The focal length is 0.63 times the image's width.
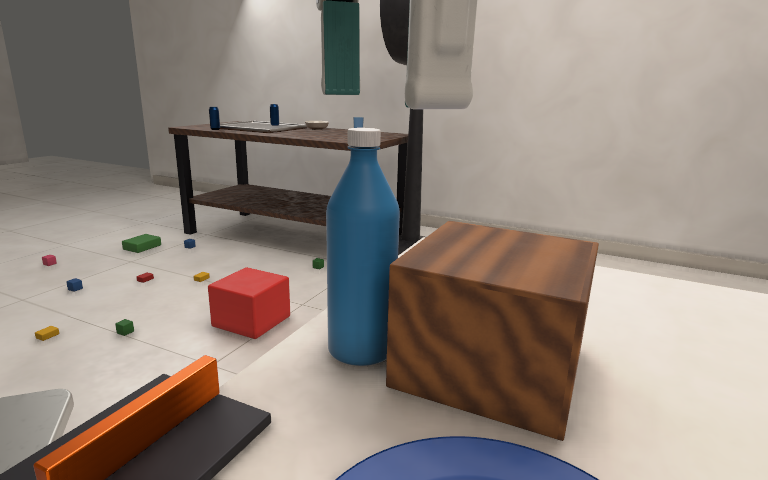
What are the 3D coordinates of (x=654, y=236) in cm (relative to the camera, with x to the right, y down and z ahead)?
(170.2, -2.2, 307.1)

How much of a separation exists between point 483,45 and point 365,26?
88.5 cm

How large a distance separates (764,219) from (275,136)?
2.851 m

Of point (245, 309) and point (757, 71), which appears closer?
point (245, 309)

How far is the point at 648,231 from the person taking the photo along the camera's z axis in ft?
10.099

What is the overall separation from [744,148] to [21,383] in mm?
3612

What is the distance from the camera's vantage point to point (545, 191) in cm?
328.4

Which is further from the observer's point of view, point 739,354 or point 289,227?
point 289,227

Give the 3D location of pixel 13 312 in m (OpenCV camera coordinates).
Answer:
(-1.684, 0.330, 2.219)

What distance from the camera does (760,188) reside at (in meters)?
2.769

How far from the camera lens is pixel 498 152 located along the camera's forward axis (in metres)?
3.349

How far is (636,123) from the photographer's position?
294.6cm

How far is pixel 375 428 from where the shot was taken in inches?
17.94

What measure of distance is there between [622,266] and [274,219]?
2.457 meters

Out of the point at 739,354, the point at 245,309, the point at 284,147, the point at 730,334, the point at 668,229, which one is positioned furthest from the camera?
the point at 284,147

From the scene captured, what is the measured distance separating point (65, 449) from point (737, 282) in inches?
130.63

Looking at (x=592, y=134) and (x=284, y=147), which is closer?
(x=592, y=134)

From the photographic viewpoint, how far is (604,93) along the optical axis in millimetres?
2976

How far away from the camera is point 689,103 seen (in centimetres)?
280.4

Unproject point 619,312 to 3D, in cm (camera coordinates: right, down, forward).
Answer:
(33.9, 10.4, 70.2)

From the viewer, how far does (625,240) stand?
315.1 centimetres

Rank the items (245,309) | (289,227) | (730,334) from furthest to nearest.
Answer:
(289,227) → (245,309) → (730,334)

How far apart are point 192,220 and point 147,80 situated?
2.038 meters
